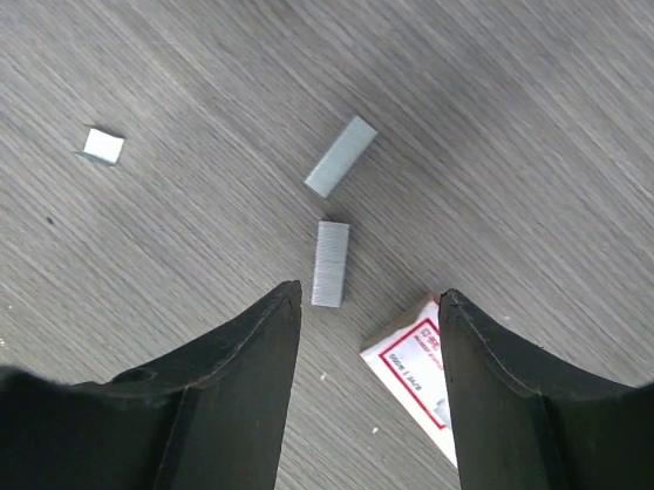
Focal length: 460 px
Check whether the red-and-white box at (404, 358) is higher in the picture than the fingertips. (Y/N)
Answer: N.
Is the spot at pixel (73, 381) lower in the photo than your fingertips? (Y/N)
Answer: Y.
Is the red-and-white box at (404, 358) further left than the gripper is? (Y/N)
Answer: N.
